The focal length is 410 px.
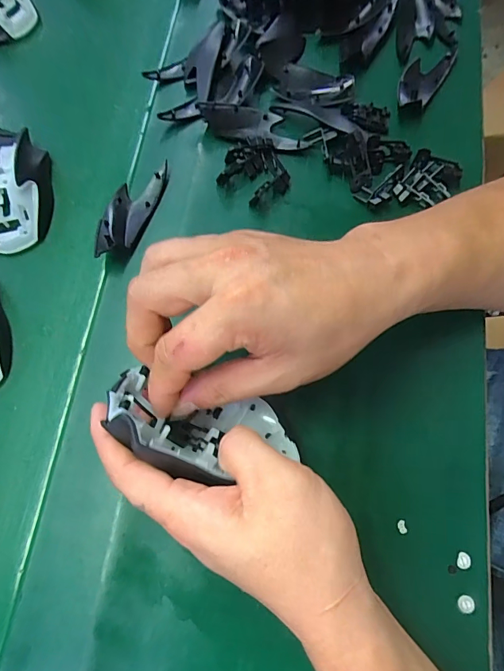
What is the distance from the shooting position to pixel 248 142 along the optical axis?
14.58 inches

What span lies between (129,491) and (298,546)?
0.09 meters

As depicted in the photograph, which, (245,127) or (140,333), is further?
(245,127)

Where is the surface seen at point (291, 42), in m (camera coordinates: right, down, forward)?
(0.033, -0.260, 0.417)

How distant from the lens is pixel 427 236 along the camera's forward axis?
0.25m

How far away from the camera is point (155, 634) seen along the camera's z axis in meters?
0.23

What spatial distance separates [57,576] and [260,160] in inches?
13.75

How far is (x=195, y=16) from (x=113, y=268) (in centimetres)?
27.5

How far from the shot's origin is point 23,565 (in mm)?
240

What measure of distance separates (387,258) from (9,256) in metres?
0.29

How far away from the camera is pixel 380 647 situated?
0.17 m

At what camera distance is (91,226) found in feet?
1.15

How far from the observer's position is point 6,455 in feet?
0.88

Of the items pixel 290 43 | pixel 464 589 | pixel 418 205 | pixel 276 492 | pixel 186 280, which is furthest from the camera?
pixel 290 43

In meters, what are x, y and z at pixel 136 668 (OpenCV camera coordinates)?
(-0.071, 0.204, 0.216)

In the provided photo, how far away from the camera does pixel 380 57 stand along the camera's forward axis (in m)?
0.43

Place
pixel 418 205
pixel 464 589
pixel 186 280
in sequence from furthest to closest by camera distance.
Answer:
pixel 418 205 → pixel 464 589 → pixel 186 280

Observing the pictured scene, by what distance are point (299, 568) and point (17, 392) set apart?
0.777ft

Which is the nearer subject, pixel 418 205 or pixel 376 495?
pixel 376 495

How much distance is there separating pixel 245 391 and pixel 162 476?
0.07m

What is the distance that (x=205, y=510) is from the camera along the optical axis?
0.18 m

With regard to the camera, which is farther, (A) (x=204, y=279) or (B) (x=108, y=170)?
(B) (x=108, y=170)

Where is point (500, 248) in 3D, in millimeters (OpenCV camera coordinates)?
(150, -50, 268)
